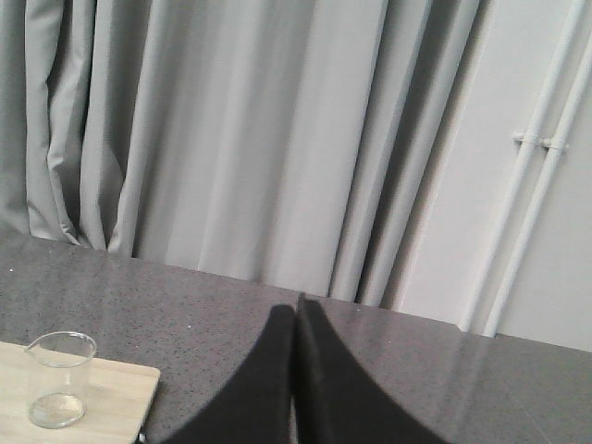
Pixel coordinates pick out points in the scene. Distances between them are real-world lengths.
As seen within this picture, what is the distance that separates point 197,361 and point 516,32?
66.9 cm

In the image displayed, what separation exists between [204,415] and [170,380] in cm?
46.3

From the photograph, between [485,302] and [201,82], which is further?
[485,302]

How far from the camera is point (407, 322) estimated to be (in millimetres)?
788

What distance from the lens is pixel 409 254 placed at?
31.79 inches

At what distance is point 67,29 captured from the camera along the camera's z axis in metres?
0.693

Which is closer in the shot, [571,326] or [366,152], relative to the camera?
[366,152]

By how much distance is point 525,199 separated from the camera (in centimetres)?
77.0

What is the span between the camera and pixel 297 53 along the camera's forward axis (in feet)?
2.367

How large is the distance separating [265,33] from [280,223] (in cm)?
30.9

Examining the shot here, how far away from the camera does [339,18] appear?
0.697 m

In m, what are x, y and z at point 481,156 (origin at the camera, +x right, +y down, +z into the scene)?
(0.302, -0.092, 0.755)

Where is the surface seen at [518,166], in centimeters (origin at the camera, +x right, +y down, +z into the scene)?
(36.0, -7.5, 75.0)

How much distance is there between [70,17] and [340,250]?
1.839 ft

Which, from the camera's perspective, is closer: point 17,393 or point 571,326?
point 17,393

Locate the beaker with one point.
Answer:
[61, 377]

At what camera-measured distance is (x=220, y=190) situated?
75.0cm

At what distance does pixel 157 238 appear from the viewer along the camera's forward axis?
2.642 ft
